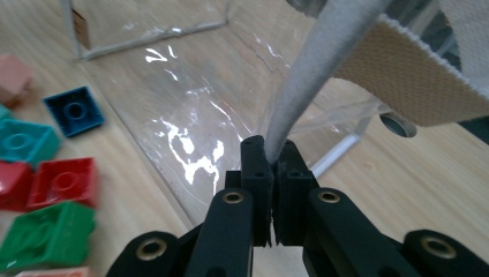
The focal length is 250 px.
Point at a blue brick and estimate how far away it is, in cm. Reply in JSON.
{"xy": [72, 106], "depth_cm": 20.5}
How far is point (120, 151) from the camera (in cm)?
20.8
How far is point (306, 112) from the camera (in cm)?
28.7
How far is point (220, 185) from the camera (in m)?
0.208
